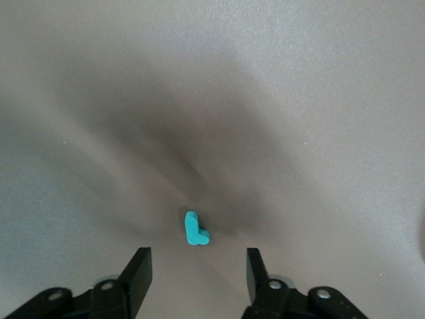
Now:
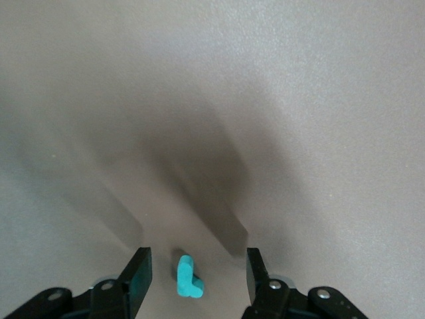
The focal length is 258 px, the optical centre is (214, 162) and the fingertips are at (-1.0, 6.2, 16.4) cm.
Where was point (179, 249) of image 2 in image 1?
[185, 207]
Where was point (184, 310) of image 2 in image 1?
[196, 256]
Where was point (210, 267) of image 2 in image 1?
[213, 219]
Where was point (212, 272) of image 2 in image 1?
[215, 223]
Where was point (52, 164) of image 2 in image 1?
[63, 149]
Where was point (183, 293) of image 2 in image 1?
[192, 242]
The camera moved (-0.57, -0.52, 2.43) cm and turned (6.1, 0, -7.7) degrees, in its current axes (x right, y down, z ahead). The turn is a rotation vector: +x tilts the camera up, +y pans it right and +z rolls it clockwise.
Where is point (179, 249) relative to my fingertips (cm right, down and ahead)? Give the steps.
In image 1: (185, 207)
Lens distortion: small
Corrected for the turn = (185, 207) rotated by (-6.1, 0, 7.7) degrees = (177, 231)
Parallax in y = 231 - 249 = -18 px
Pixels from centre = 231 - 162 = 69 px
Depth = (focal length × move down - pixels from centre × move ahead) / parallax = (258 × (-0.52) - 69 × 2.43) / (-18) = (-134.16 - 167.67) / (-18) = -301.83 / (-18) = 16.8 cm
Right of the camera = (x - centre x) × depth / focal length = (179 - 214) × 16.8 / 258 = -2.3 cm
Down from the camera = (y - centre y) × depth / focal length = (249 - 162) × 16.8 / 258 = 5.7 cm
From the fingertips = (right, down, depth) - fingertips = (-2.3, 5.7, 16.8) - (-1.0, 6.2, 16.4) = (-1.3, -0.5, 0.4) cm
Between the fingers? yes
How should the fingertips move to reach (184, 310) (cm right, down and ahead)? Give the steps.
In image 1: (196, 256)
Lens distortion: small
Corrected for the turn = (196, 256) rotated by (-6.1, 0, 7.7) degrees = (180, 285)
Parallax in y = 285 - 310 = -25 px
Pixels from centre = 285 - 162 = 123 px
Depth = (focal length × move down - pixels from centre × move ahead) / parallax = (258 × (-0.52) - 123 × 2.43) / (-25) = (-134.16 - 298.89) / (-25) = -433.05 / (-25) = 17.3 cm
Right of the camera = (x - centre x) × depth / focal length = (184 - 214) × 17.3 / 258 = -2.0 cm
Down from the camera = (y - centre y) × depth / focal length = (310 - 162) × 17.3 / 258 = 9.9 cm
From the fingertips = (right, down, depth) - fingertips = (-2.0, 9.9, 17.3) - (-1.0, 6.2, 16.4) = (-1.0, 3.7, 0.9) cm
Between the fingers? no
